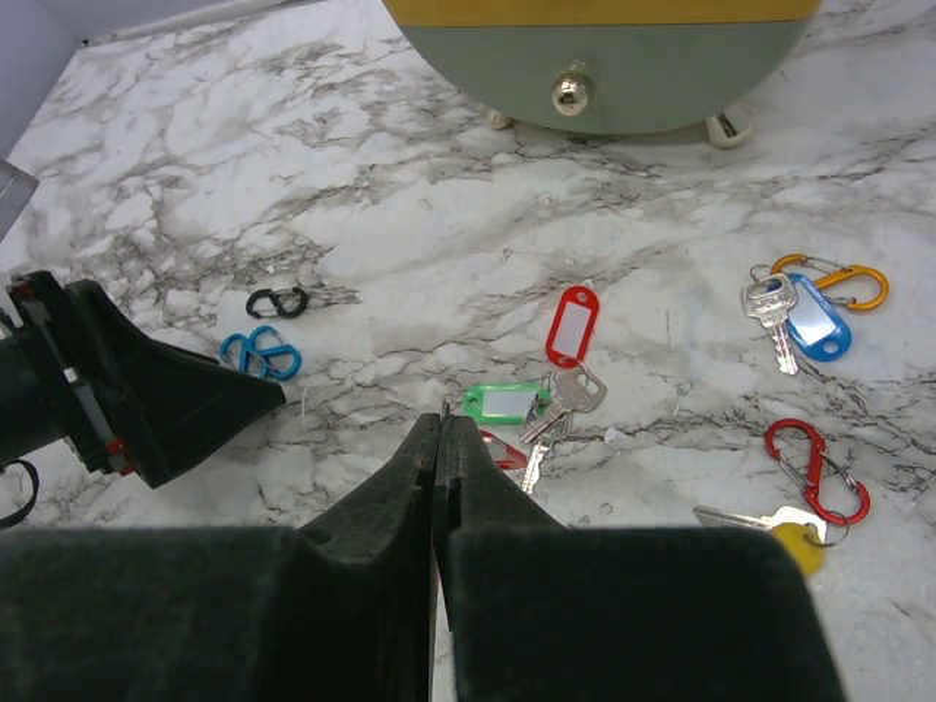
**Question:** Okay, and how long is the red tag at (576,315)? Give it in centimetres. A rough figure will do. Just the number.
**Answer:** 5

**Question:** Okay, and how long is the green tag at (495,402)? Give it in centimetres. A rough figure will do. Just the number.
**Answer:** 5

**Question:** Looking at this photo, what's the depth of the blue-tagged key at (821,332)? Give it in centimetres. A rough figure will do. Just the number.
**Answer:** 27

